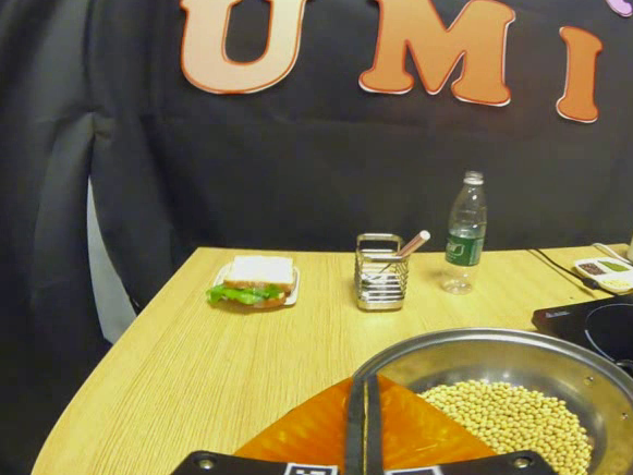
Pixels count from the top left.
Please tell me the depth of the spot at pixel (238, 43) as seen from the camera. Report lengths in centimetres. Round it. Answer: 66
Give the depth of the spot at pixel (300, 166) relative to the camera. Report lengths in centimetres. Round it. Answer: 77
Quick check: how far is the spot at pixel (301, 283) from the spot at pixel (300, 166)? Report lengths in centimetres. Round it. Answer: 32
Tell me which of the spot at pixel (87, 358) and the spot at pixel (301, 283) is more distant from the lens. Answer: spot at pixel (87, 358)
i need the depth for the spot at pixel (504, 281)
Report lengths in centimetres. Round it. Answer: 58
